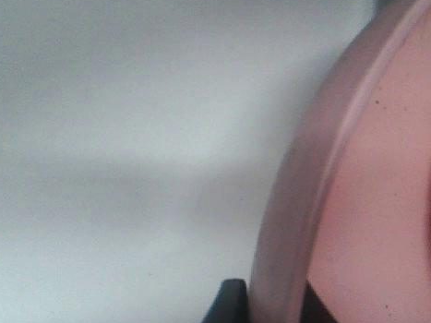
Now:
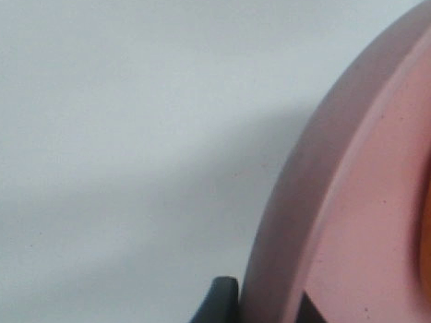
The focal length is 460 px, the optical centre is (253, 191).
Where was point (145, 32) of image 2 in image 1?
out of view
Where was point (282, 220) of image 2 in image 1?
moved
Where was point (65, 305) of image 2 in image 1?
out of view
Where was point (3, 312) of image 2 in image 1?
out of view
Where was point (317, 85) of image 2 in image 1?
out of view
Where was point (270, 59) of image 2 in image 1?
out of view
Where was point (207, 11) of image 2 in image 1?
out of view
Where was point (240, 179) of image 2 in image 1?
out of view
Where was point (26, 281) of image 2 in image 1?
out of view
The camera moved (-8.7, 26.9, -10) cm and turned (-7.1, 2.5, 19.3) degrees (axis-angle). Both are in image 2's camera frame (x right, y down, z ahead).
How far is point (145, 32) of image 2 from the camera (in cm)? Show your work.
Same point in image 1: out of view, so can't triangulate
Depth: about 26.5 cm
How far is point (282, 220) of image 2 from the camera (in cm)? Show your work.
Same point in image 1: it moved, so can't triangulate
Depth: about 9.1 cm
